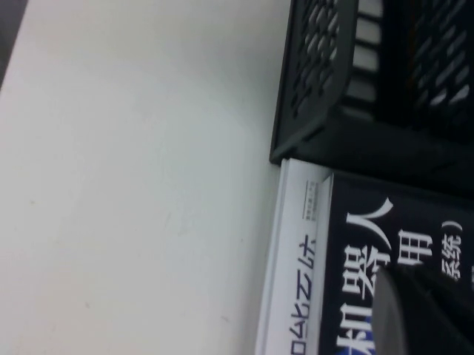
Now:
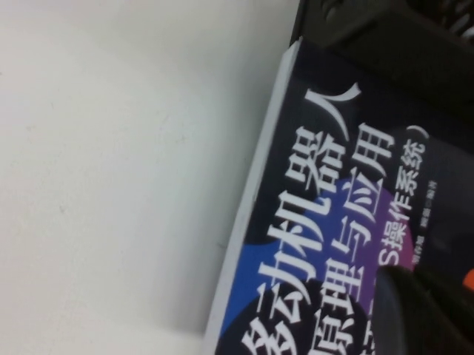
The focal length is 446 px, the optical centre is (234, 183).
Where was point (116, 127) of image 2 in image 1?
[127, 228]
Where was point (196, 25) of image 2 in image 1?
[188, 129]
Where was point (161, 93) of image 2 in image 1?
[163, 192]
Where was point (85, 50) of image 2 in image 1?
[97, 167]
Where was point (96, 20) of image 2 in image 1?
[104, 141]
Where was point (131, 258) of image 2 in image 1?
[148, 341]
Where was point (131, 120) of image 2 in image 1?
[139, 219]
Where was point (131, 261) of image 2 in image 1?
[148, 344]
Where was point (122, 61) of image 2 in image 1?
[128, 171]
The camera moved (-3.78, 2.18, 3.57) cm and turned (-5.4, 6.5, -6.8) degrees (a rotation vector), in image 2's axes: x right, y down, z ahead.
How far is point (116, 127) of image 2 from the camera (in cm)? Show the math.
In image 1: (127, 228)
Lens distortion: small
Corrected for the turn = (127, 228) rotated by (5.4, -6.5, 6.8) degrees = (70, 170)
Disparity in x = 70 - 116 = -46 px
Pixels from centre = 70 - 234 = -164 px
Depth = (focal length · move right - pixels from centre · move ahead) / disparity = (446 · (-3.78) - (-164) · 3.57) / (-46) = (-1685.88 - (-585.48)) / (-46) = -1100.4 / (-46) = 23.9 cm
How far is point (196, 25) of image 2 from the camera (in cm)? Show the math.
In image 1: (188, 129)
Lens distortion: small
Corrected for the turn = (188, 129) rotated by (5.4, -6.5, 6.8) degrees = (144, 76)
Disparity in x = 144 - 196 = -52 px
Pixels from centre = 144 - 234 = -90 px
Depth = (focal length · move right - pixels from centre · move ahead) / disparity = (446 · (-3.78) - (-90) · 3.57) / (-52) = (-1685.88 - (-321.3)) / (-52) = -1364.58 / (-52) = 26.2 cm
